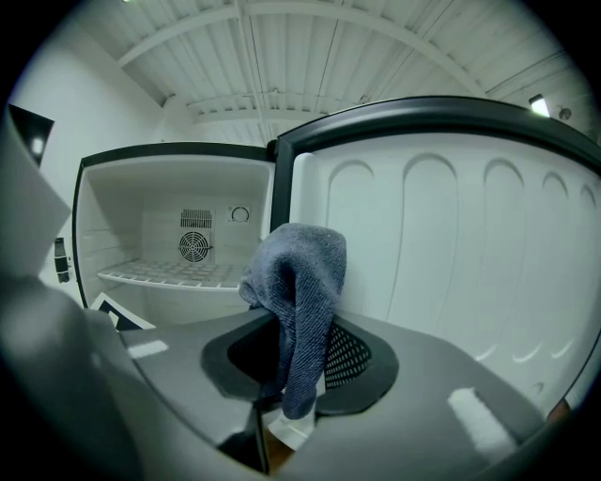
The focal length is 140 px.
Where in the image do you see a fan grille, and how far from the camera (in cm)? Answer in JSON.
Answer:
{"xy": [194, 245], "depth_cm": 32.0}

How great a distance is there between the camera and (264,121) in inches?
69.15

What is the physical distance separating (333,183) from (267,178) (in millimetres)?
117

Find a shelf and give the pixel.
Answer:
(168, 274)

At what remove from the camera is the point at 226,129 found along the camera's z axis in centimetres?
212.5

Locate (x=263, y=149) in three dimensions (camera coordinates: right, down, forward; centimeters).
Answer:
(-5.9, -12.5, 17.9)

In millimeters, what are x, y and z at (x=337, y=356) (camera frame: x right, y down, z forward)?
(20, 75, 73)

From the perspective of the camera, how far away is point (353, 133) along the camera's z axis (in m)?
0.100

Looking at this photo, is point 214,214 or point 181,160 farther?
point 214,214

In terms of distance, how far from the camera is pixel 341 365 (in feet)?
0.224

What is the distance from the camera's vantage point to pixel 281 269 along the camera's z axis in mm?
84

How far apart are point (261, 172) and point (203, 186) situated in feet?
0.556

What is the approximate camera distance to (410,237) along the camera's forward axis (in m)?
0.087

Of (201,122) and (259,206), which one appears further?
(201,122)

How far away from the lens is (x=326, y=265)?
0.091 metres

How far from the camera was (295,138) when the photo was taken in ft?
0.417

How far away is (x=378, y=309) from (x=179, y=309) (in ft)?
0.992

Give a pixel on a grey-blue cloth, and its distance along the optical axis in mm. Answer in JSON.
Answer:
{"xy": [302, 272], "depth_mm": 81}

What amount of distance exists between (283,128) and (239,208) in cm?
263.5

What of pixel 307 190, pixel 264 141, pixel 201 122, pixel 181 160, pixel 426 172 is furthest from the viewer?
pixel 264 141
